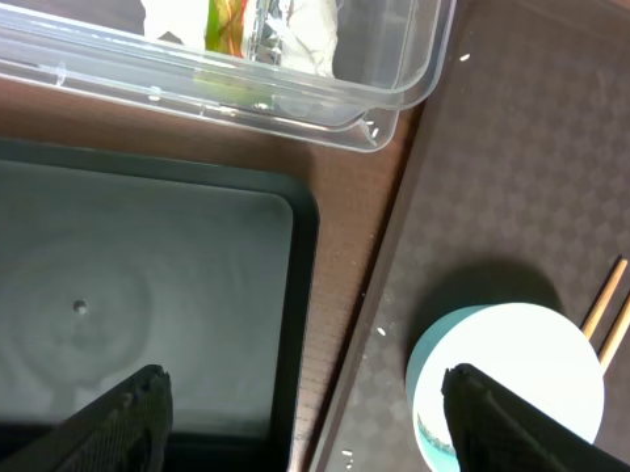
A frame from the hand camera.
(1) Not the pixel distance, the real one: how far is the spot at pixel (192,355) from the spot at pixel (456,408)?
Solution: 21.6cm
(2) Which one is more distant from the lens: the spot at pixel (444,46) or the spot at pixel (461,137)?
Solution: the spot at pixel (461,137)
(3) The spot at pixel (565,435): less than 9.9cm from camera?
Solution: yes
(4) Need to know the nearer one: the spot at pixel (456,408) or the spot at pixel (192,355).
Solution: the spot at pixel (456,408)
